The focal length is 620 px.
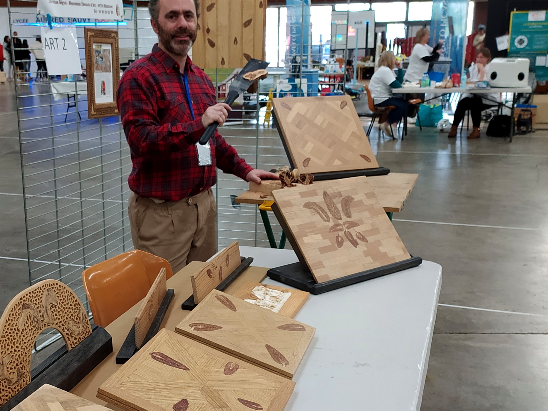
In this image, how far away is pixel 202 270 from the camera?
1.56m

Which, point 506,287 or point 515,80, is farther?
point 515,80

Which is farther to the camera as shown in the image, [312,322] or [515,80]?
[515,80]

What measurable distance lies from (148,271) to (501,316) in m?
2.27

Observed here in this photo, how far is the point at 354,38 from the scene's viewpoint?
19701mm

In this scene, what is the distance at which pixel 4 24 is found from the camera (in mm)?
24982

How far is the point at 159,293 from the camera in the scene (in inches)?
58.3

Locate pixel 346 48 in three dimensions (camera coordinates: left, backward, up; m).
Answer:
(-1.84, -16.92, 4.09)

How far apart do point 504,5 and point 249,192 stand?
12118 millimetres

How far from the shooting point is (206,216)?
100 inches

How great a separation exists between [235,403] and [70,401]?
0.29 m

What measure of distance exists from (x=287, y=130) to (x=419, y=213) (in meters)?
3.94

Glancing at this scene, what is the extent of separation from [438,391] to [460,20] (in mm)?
11931

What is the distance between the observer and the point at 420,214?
569cm

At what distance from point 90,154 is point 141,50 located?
3.30m

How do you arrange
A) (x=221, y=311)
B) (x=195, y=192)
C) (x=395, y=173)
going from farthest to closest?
(x=395, y=173) > (x=195, y=192) > (x=221, y=311)

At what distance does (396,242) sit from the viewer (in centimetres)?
201

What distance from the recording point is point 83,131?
23.4ft

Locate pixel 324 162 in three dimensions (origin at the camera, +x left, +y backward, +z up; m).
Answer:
(-0.16, -2.04, 0.13)

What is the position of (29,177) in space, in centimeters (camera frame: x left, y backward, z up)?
(266, -654, 32)

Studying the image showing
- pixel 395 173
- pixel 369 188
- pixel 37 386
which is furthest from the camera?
pixel 395 173

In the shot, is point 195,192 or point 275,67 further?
point 275,67

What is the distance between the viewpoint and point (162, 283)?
4.96 ft
